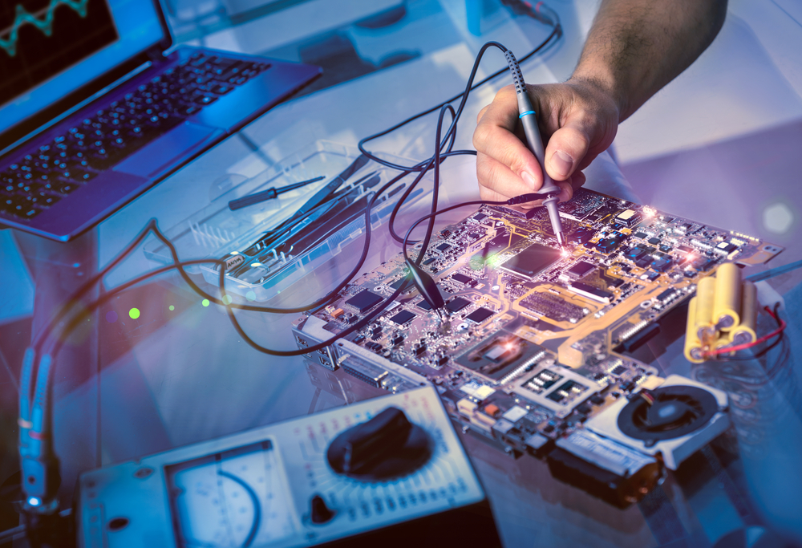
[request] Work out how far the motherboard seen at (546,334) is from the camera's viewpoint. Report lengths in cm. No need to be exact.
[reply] 61 cm.
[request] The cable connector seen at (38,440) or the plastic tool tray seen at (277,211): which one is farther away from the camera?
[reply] The plastic tool tray.
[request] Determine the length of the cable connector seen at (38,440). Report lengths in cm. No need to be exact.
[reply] 9 cm.
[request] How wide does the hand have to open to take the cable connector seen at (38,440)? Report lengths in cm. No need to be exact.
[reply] 2 cm.
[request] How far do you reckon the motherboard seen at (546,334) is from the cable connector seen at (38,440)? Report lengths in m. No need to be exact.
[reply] 0.31 m.
